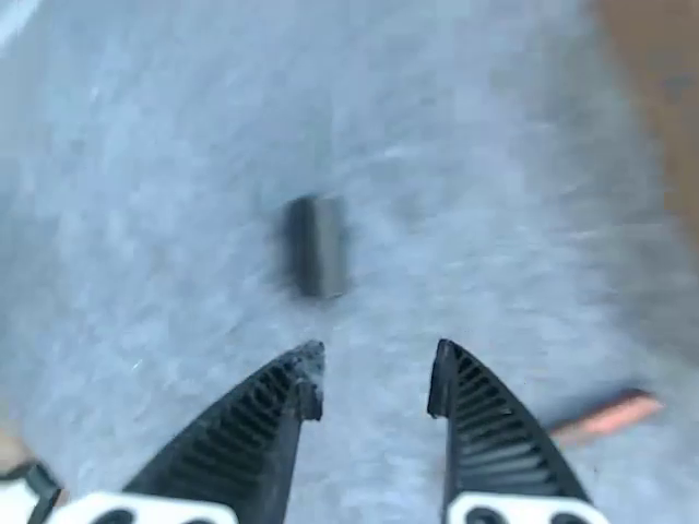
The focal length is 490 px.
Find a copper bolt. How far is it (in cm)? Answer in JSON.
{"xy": [607, 416], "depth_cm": 17.0}
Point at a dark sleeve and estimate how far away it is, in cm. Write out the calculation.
Position in the image: (318, 245)
Opposite edges: (311, 195), (317, 299)
Size in pixels = √((317 − 311)² + (299 − 195)²) = 104 px
True size ≈ 3.5 cm
Distance from the camera = focal length × true size / size in pixels = 490 × 3.5 / 104 = 16.5 cm
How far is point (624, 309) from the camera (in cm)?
17.7
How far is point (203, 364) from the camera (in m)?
0.174
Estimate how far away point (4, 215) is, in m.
0.174
